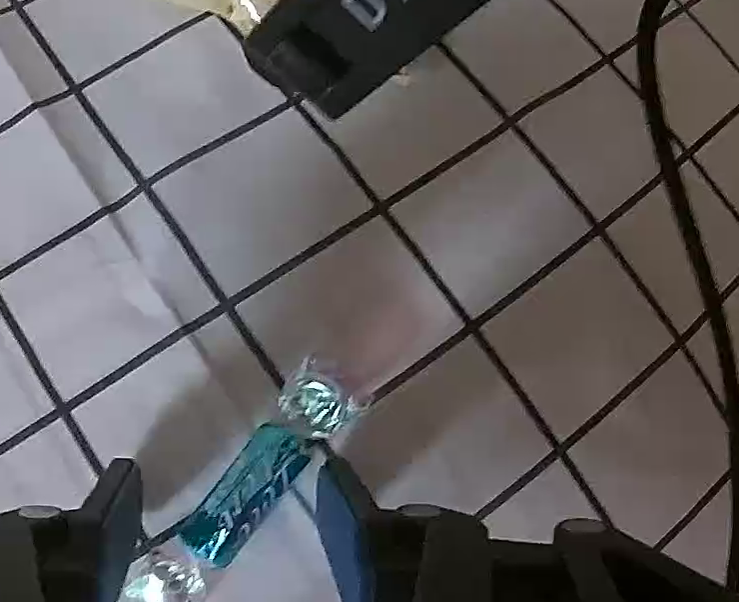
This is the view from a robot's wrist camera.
distance to point (510,101) minus distance to point (634,530) = 3 centimeters.
point (486,47) z distance from camera = 21 centimeters.
farther from lens, point (697,459) or point (29,479) = Point (697,459).
depth reading for point (160,434) = 17 centimeters.
